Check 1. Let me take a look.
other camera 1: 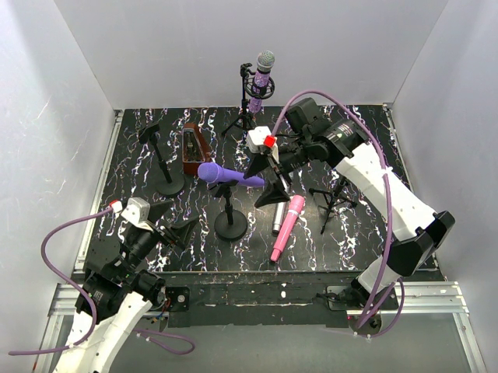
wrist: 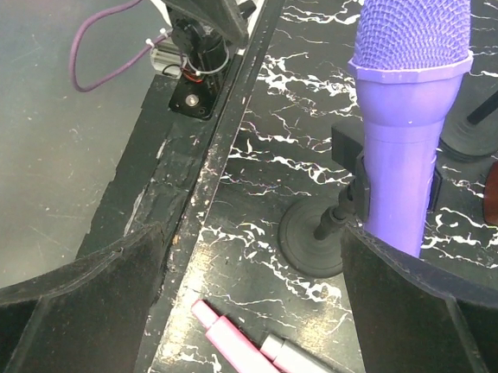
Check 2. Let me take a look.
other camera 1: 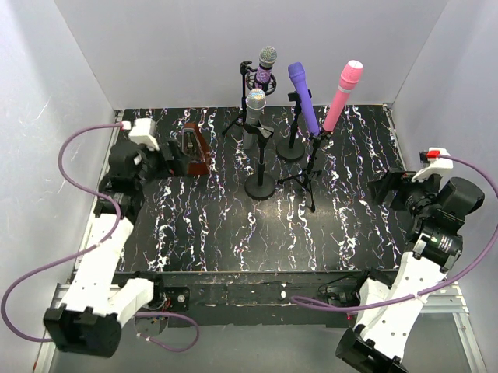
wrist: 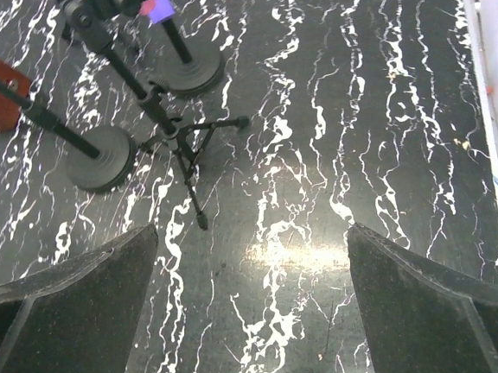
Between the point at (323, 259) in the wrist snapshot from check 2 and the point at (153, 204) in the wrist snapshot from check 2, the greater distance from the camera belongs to the point at (153, 204) in the wrist snapshot from check 2.
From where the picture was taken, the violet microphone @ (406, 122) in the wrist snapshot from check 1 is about 6 inches away.
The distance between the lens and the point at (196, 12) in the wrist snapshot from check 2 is 23 inches.
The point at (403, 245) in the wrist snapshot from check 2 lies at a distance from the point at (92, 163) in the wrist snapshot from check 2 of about 17 inches.
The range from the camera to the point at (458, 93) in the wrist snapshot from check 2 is 17 inches.
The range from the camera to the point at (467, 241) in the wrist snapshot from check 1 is 17 inches.
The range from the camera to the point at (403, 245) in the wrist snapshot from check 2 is 15 inches.
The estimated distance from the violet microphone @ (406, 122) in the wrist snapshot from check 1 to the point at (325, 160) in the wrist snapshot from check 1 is 14 inches.
